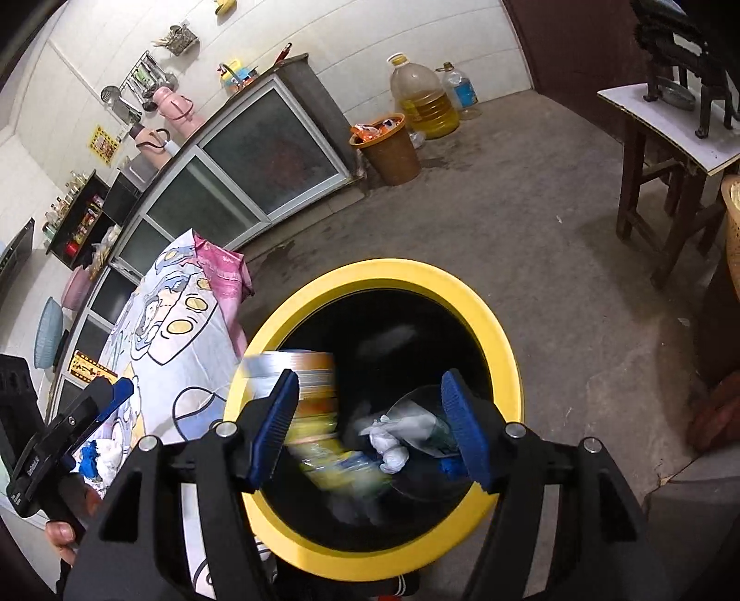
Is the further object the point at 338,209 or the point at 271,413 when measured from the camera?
the point at 338,209

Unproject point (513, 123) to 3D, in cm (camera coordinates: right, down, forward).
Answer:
(70.8, -87.8, 107.1)

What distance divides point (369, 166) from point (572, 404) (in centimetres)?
127.6

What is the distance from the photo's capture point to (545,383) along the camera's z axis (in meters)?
0.52

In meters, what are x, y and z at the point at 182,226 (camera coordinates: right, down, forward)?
(-1.030, -0.410, 1.281)

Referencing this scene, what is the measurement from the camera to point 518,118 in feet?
3.53

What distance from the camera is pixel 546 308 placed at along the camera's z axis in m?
0.60

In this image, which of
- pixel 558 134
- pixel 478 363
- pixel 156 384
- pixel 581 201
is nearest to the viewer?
pixel 478 363

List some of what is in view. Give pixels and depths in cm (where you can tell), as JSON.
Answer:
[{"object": "cartoon-print cloth", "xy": [185, 341], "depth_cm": 35.9}, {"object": "clear plastic bottle", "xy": [426, 416]}]

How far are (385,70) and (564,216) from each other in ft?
3.99

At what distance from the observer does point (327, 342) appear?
1.012 ft

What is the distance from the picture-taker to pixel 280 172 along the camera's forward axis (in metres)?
1.14

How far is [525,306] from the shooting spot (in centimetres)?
63.8

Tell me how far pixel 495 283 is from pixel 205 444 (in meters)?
0.77

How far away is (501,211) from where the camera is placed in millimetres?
840

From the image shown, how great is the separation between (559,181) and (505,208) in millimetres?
250

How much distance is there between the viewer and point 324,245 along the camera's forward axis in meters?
1.22
